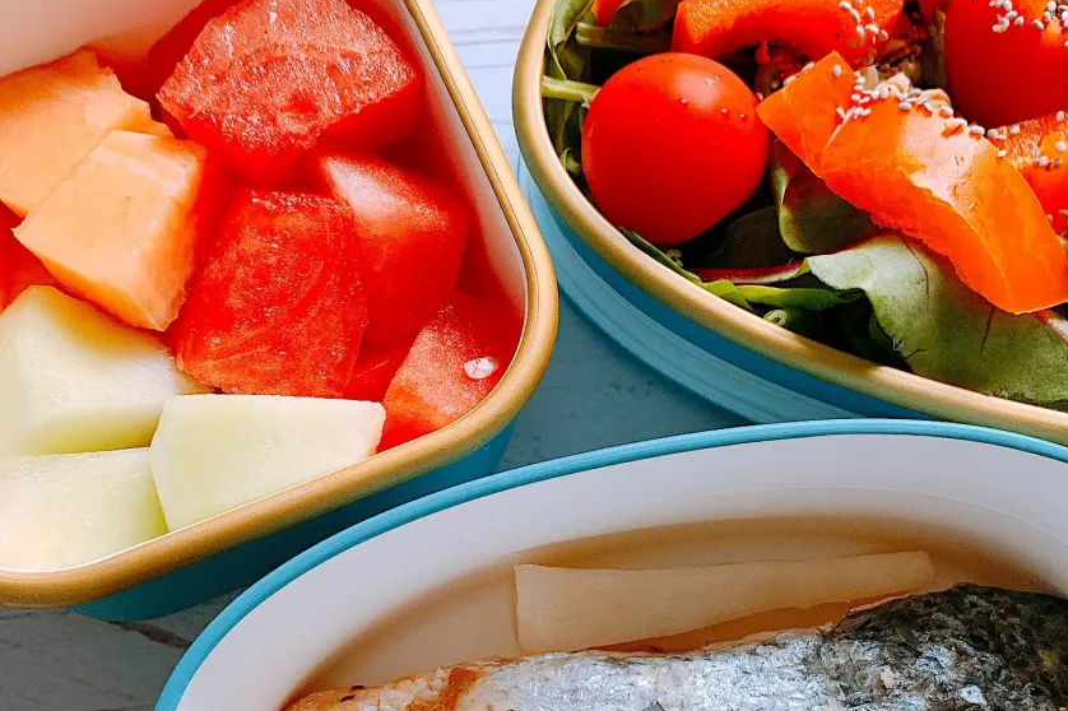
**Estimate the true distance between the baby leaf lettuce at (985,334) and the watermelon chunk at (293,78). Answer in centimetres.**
11.1cm

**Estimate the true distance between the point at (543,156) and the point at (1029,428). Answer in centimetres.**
8.3cm

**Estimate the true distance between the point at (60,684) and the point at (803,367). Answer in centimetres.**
12.6cm

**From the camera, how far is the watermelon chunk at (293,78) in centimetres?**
27.0cm

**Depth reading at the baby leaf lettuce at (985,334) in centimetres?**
26.4cm

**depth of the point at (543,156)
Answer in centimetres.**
26.9cm

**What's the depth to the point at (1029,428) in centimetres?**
25.8cm

